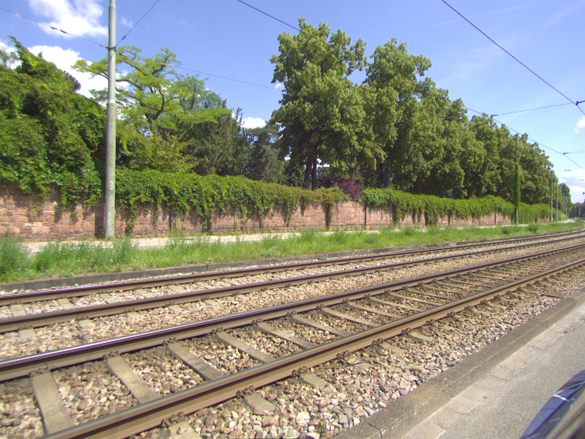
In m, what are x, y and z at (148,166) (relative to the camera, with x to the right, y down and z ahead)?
(-6.50, -2.31, 15.97)

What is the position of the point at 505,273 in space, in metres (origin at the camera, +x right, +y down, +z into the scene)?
(5.55, 1.35, 9.84)

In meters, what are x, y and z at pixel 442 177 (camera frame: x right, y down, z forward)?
(16.33, -4.47, 40.70)

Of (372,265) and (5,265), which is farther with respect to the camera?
(372,265)

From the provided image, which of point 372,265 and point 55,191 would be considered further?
point 55,191

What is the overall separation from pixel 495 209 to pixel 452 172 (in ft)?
31.2

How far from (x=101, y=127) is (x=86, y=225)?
3551 mm

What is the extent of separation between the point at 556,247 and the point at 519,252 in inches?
188

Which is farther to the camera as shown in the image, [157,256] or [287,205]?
[287,205]

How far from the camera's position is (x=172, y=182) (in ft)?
48.9

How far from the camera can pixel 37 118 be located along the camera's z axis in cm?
1173

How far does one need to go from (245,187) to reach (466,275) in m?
11.0

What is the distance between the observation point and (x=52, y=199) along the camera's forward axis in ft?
39.4

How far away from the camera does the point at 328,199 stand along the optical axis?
73.9ft

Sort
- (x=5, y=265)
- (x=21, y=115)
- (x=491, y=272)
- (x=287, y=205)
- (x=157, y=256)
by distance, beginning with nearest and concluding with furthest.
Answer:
(x=5, y=265)
(x=157, y=256)
(x=491, y=272)
(x=21, y=115)
(x=287, y=205)

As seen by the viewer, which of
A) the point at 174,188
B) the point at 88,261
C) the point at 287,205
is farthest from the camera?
the point at 287,205

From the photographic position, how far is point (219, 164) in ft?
91.0

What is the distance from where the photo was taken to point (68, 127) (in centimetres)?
1204

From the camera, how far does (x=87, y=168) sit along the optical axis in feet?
42.1

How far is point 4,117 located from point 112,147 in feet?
10.7

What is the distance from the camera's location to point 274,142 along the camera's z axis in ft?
89.7

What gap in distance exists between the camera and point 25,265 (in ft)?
21.9

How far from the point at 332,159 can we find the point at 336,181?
58.4 inches
